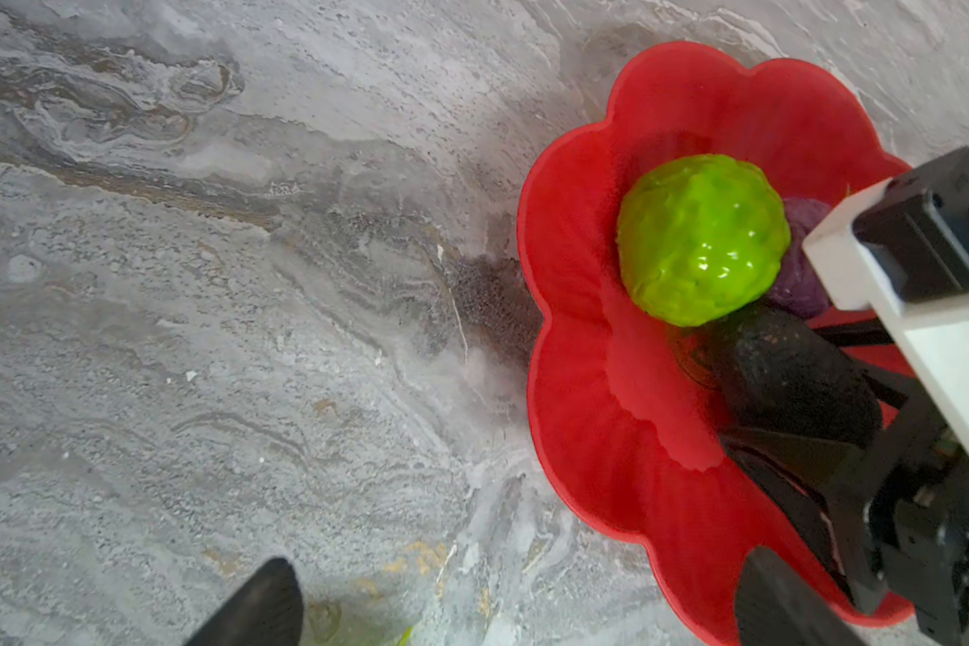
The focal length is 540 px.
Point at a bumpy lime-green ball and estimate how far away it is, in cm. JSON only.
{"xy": [703, 215], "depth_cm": 22.2}
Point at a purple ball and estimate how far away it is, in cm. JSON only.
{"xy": [799, 292], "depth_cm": 25.7}
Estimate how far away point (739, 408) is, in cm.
26.0
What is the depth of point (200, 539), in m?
0.20
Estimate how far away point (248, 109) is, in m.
0.24
